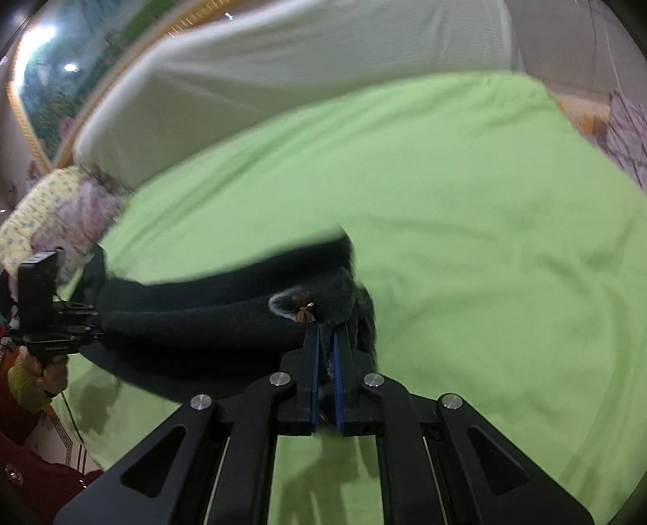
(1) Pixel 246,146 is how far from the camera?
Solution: 428 millimetres
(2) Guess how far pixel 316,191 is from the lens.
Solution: 262 millimetres
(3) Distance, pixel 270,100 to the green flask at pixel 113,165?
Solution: not in this picture
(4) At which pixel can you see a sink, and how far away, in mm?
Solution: sink not visible
